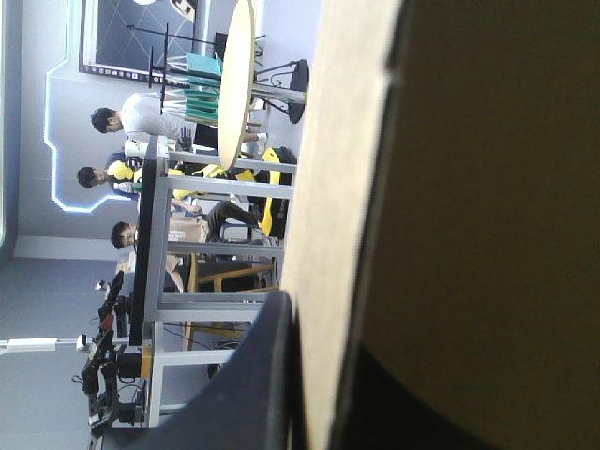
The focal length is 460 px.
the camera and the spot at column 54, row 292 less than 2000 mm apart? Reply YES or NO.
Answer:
NO
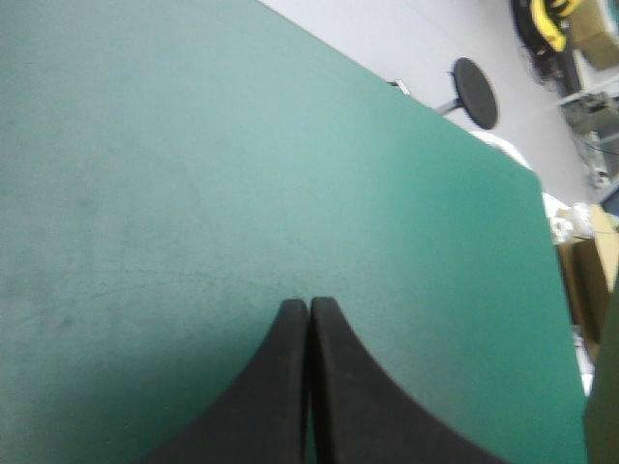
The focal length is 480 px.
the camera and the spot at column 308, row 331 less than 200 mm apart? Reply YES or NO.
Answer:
YES
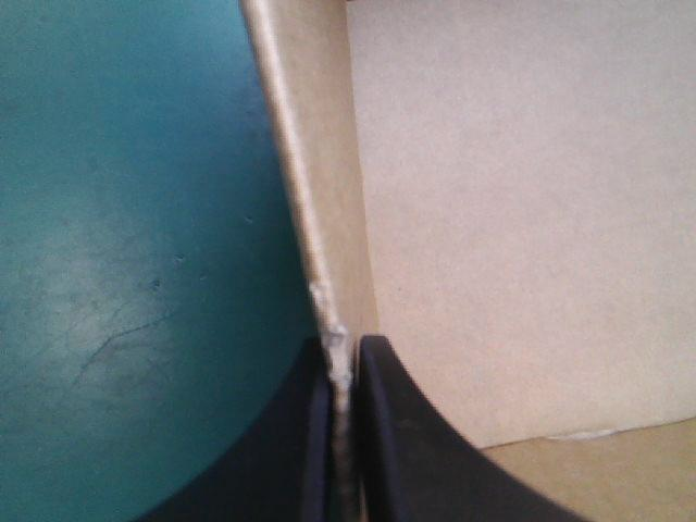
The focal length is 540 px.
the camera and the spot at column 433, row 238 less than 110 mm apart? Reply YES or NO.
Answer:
NO
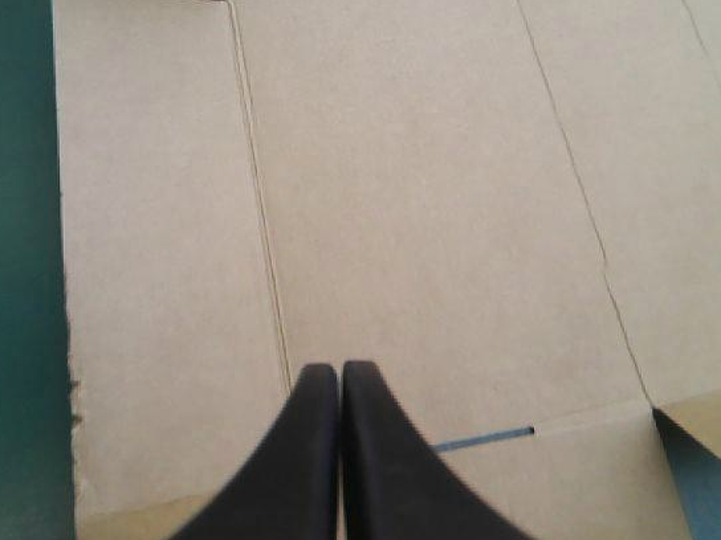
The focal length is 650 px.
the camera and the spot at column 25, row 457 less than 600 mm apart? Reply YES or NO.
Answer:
YES
